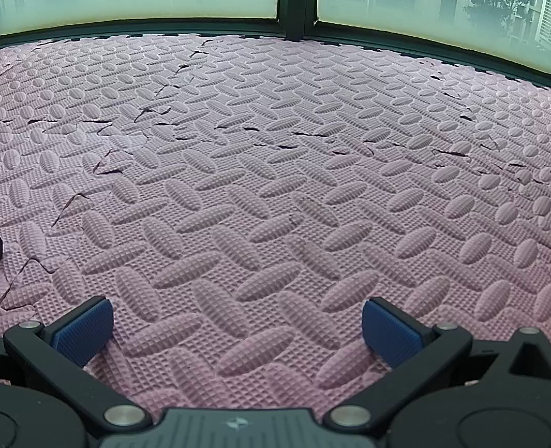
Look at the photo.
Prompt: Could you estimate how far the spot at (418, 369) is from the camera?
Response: 0.073 m.

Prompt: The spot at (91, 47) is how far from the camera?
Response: 0.449 m.

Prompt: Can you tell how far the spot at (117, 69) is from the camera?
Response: 0.373 m.

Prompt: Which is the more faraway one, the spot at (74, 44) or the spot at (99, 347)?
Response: The spot at (74, 44).

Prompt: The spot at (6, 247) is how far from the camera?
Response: 0.174 m.

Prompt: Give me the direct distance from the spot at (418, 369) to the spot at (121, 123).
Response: 0.285 m.

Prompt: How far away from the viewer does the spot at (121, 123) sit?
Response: 0.285 m.

